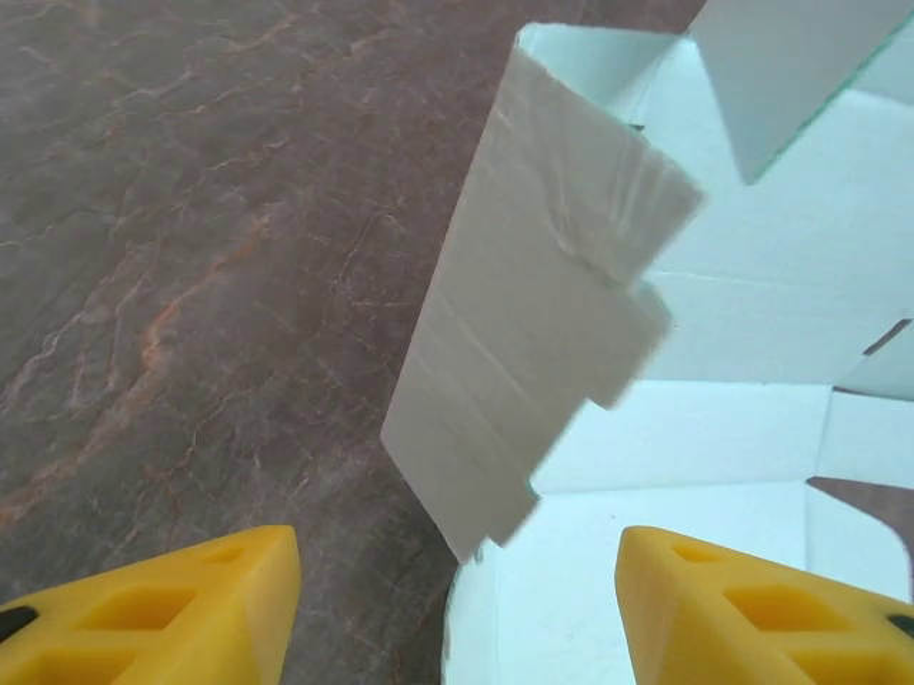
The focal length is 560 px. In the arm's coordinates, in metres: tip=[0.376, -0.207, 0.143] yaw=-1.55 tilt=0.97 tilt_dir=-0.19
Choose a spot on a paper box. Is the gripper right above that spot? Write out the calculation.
Paper box: at (781, 103)
Going straight down, the gripper lands at: (359, 600)
Gap right in the image ≈ 0.033 m
Gap up in the image ≈ 0.054 m
Image right, in the arm's axes = (cos(yaw), sin(yaw)) = (cos(-1.55), sin(-1.55)) = (0.021, -1.000)
Image up, in the arm's axes = (-sin(yaw), cos(yaw)) = (1.000, 0.021)
Move = gap right × image right + gap up × image up = 0.033 × (0.021, -1.000) + 0.054 × (1.000, 0.021) = (0.055, -0.032) m
Goal = tip + move = (0.376, -0.207) + (0.055, -0.032) = (0.431, -0.239) m
Distance to move = √(0.055² + (-0.032)²) = 0.064 m
Lined up (within 0.02 m)? 0.064 ≥ 0.02, so no
